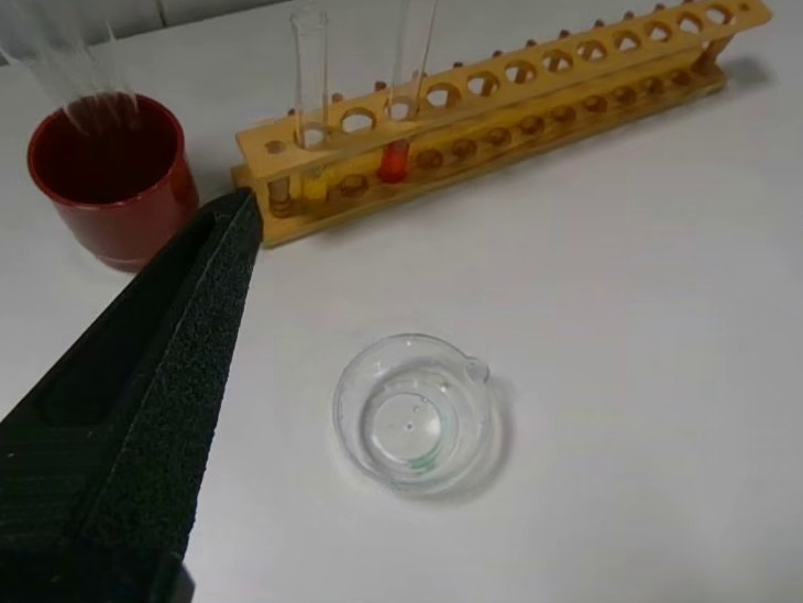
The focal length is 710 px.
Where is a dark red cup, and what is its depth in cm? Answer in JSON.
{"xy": [111, 174], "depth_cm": 43.8}
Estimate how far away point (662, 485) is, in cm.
44.2
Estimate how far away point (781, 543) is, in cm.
43.4
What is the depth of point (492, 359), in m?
0.47
